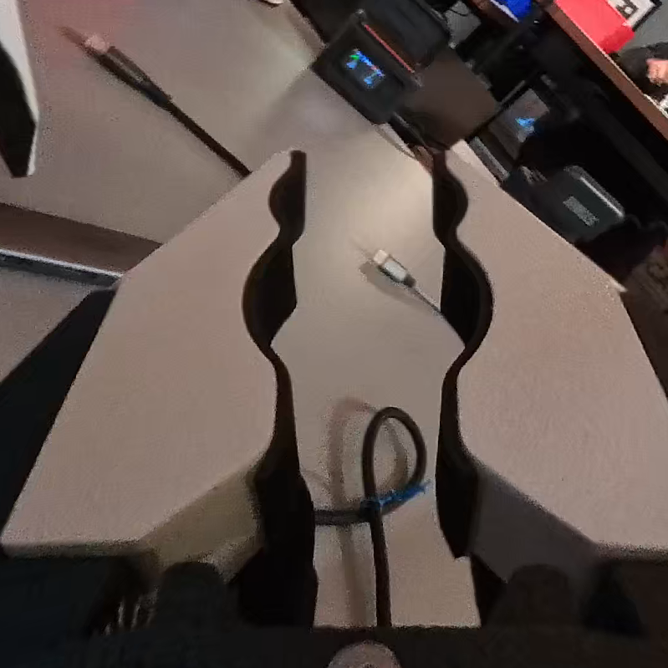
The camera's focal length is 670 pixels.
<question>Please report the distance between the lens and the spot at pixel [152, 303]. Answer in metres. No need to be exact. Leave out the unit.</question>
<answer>0.09</answer>
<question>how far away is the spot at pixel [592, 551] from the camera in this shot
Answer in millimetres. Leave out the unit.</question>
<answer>66</answer>
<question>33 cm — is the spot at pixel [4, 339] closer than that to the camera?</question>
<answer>yes</answer>
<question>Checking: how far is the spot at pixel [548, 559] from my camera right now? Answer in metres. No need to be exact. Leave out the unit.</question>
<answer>0.07</answer>
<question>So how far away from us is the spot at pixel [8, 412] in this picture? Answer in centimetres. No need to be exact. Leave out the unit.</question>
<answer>8</answer>
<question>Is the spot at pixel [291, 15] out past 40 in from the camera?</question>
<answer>no</answer>
